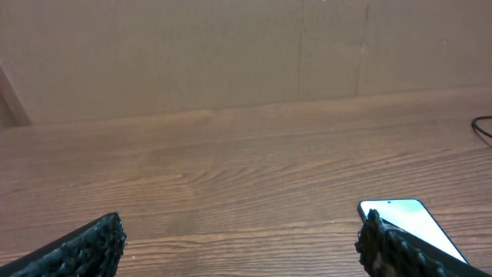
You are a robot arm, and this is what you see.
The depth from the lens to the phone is 0.29 metres.
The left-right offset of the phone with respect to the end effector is 0.19 metres to the right.
